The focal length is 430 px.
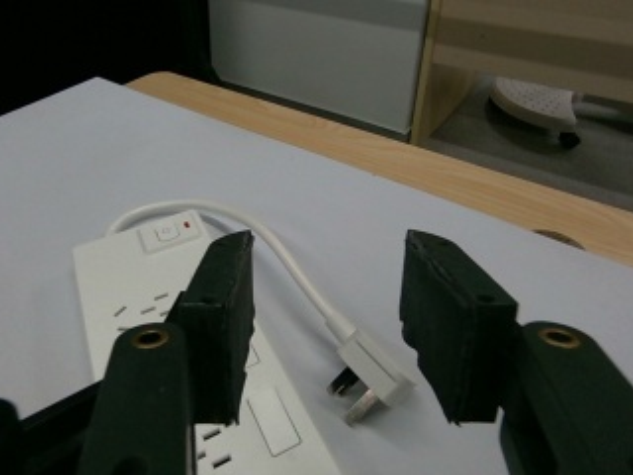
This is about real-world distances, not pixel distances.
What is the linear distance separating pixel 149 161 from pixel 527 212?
33.6 cm

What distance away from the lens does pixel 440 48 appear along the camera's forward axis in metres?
1.326

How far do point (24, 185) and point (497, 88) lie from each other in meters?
1.738

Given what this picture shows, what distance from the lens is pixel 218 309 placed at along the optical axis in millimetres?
72

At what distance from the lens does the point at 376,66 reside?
1429 mm

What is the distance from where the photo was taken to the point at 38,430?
0.191 ft

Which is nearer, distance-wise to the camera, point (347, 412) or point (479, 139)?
point (347, 412)

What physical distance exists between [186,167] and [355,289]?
0.202m

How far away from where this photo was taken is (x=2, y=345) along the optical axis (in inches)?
9.56

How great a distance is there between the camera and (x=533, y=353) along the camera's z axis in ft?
0.215

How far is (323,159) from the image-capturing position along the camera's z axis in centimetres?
39.2

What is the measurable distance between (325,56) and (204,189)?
1.287 meters

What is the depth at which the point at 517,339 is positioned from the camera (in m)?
0.071

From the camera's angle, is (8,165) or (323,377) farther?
(8,165)

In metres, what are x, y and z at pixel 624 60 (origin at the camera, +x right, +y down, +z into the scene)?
(0.775, -0.448, 1.125)

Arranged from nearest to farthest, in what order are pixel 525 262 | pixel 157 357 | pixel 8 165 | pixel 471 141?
1. pixel 157 357
2. pixel 525 262
3. pixel 8 165
4. pixel 471 141

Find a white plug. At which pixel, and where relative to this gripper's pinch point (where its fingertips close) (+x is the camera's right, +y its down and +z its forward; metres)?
[368, 380], offset (0.021, 0.059, 0.085)

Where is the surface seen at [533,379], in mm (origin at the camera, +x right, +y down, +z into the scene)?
(31, 21, 64)
